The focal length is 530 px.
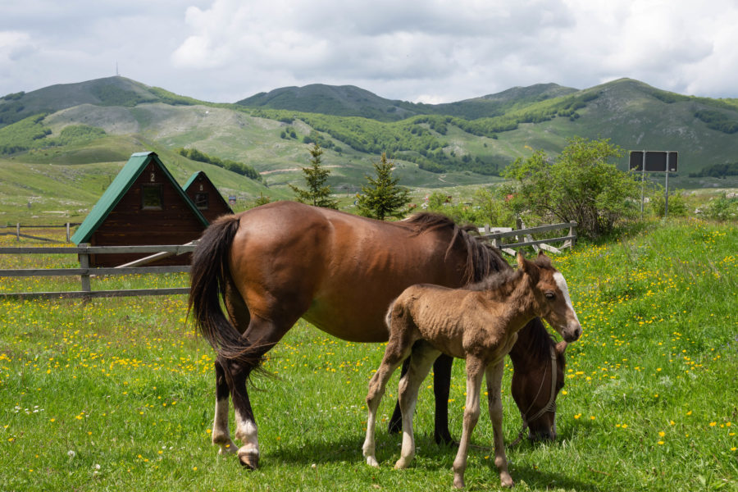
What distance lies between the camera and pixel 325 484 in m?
4.42

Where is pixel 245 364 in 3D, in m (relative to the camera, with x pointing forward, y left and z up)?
(5.04, 1.17, -1.13)

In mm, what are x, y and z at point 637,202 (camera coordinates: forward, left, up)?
(23250, -11785, 1889)

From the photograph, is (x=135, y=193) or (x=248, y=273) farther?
(x=135, y=193)

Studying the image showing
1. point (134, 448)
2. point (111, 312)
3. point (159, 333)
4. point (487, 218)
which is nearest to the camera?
point (134, 448)

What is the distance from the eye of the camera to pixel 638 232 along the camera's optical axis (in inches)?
794

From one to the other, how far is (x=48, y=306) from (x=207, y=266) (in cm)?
942

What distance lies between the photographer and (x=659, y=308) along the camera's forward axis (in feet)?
30.0

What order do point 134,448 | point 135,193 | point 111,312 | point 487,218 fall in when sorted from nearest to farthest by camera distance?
point 134,448 → point 111,312 → point 135,193 → point 487,218

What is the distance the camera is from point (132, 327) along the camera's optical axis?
35.7 ft

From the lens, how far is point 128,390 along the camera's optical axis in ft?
21.8

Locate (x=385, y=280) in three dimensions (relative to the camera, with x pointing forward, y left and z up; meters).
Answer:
(5.32, -0.17, -0.34)

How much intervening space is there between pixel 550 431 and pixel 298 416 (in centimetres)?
272

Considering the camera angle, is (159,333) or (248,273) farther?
(159,333)

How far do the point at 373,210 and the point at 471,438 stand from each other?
28.9 m

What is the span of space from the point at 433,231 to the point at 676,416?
2945 mm

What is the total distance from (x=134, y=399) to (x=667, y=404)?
605 centimetres

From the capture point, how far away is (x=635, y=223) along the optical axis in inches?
853

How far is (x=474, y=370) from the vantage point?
4.34m

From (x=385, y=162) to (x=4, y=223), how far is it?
69.2 metres

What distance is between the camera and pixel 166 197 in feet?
80.3

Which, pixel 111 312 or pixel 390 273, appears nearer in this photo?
pixel 390 273

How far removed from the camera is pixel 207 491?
426cm
